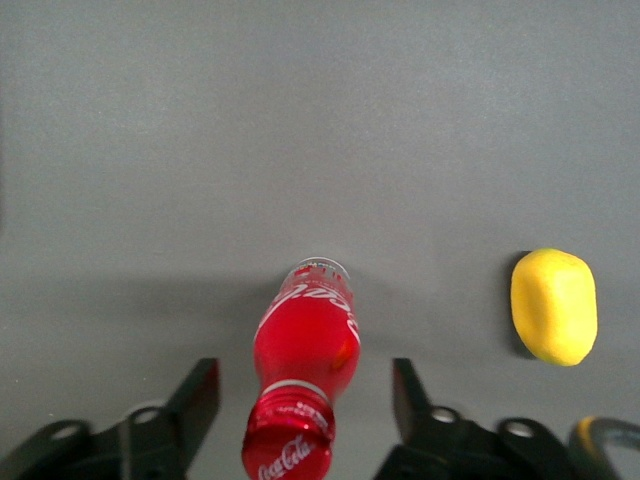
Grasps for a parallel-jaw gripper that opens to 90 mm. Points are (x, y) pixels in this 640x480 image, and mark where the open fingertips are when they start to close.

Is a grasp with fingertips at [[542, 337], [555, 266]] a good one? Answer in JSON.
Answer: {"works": false, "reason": "too_narrow"}

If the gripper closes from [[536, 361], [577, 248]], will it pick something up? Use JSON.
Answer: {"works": true}

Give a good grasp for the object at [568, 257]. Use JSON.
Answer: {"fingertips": [[487, 321], [603, 277]]}

